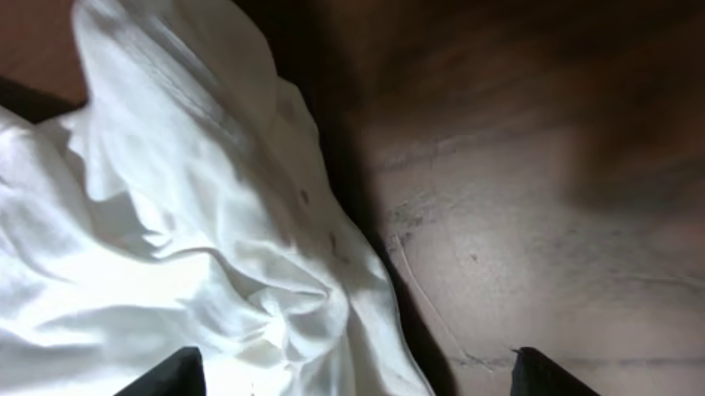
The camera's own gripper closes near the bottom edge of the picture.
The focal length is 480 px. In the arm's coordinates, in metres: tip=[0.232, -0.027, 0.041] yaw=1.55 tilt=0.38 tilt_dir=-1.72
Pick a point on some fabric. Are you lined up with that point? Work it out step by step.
Fabric: pixel (122, 233)
Spot straight below the gripper: (427, 261)
Offset right in the image ≈ -0.096 m
Offset up in the image ≈ 0.002 m
Image right, in the arm's axes = (cos(yaw), sin(yaw)) = (cos(1.55), sin(1.55)) = (0.021, 1.000)
Image up, in the arm's axes = (-sin(yaw), cos(yaw)) = (-1.000, 0.021)
Move = offset right * image right + offset up * image up = -0.096 * (0.021, 1.000) + 0.002 * (-1.000, 0.021) = (-0.004, -0.096) m
Target = tip + move = (0.232, -0.027) + (-0.004, -0.096) = (0.228, -0.123) m
Length of the move = sqrt((-0.004)^2 + (-0.096)^2) = 0.096 m
Lined up (within 0.02 m)? 0.096 >= 0.02, so no
